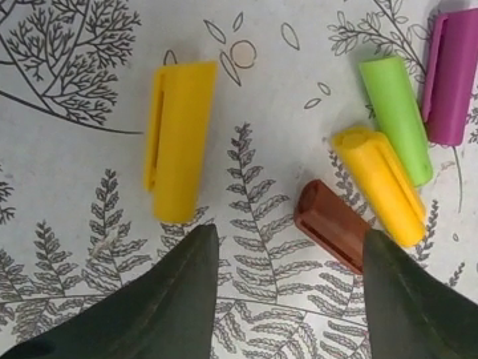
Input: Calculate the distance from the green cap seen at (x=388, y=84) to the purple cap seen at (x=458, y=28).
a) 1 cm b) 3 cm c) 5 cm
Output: b
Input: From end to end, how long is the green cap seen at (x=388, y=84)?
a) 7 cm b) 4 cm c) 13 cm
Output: b
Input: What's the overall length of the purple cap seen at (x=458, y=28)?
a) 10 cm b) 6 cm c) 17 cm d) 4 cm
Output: d
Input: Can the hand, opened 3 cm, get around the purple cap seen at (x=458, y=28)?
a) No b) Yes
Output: b
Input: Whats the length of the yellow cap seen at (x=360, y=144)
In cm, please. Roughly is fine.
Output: 4 cm
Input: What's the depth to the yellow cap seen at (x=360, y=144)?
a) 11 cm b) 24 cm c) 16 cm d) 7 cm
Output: c
